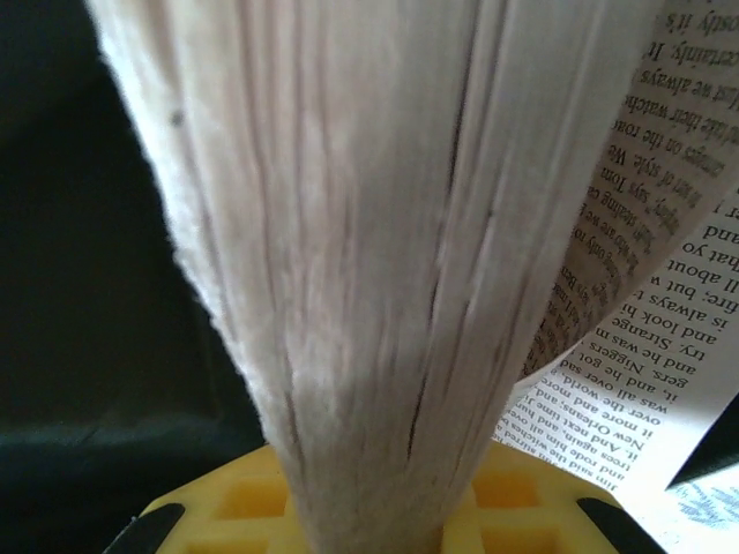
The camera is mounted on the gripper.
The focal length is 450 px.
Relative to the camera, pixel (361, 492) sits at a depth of 57 mm.
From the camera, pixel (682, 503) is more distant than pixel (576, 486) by 157 mm.
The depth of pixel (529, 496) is 66 mm.
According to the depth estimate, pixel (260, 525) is 58 mm from the camera.
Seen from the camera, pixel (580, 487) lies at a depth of 65 mm.
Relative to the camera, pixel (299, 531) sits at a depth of 57 mm.
